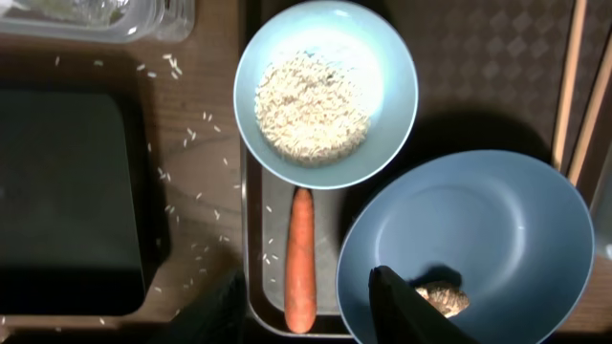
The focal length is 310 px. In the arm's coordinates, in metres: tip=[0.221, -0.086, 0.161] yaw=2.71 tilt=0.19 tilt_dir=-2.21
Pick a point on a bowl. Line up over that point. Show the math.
Bowl: at (335, 29)
Spot straight below the gripper: (299, 169)
Error right in the picture: about 0.024 m
Error up in the picture: about 0.097 m
Picture right, in the arm's axes = (cos(yaw), sin(yaw)) = (cos(2.71), sin(2.71)) = (-0.908, 0.418)
Picture up, in the arm's axes = (-sin(yaw), cos(yaw)) = (-0.418, -0.908)
Move = error right * picture right + error up * picture up = 0.024 * (-0.908, 0.418) + 0.097 * (-0.418, -0.908) = (-0.062, -0.078) m
Target = tip + move = (0.221, -0.086) + (-0.062, -0.078) = (0.159, -0.164) m
Length of the move = sqrt((-0.062)^2 + (-0.078)^2) = 0.100 m
Lined up before moving (within 0.02 m)? 0.100 >= 0.02, so no
